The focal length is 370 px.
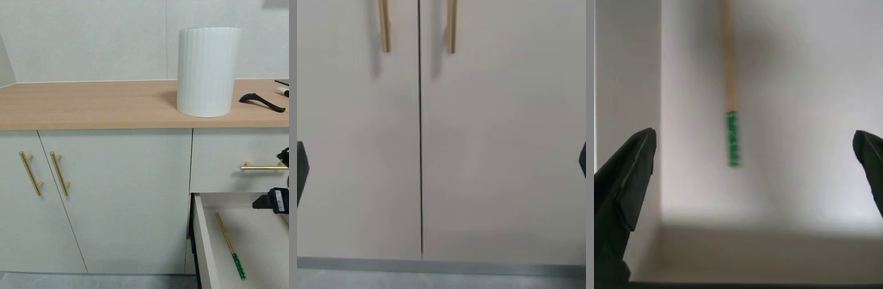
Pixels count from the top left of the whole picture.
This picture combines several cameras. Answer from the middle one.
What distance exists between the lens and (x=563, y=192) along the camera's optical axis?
0.64 m

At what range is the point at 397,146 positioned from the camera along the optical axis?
0.58m

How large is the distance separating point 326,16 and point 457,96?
0.20m

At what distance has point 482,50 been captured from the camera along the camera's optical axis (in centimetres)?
49.5

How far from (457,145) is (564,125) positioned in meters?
0.16

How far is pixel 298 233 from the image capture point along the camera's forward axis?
68.9 centimetres

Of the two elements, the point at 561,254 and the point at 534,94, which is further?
the point at 561,254

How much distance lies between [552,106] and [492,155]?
0.12 m

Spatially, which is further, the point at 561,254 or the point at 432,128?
the point at 561,254

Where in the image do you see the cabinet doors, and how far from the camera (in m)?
(420,107), 0.544 m

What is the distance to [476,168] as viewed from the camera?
60.7 centimetres

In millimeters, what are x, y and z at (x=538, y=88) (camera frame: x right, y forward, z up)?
(133, 525, 76)

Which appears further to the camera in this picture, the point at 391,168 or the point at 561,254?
the point at 561,254

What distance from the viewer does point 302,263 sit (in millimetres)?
816

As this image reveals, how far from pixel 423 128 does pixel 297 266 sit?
502 mm

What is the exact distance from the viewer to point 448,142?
57.7 centimetres

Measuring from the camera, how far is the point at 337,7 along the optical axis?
460 mm

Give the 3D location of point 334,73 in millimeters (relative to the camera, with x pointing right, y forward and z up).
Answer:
(-149, 508, 97)
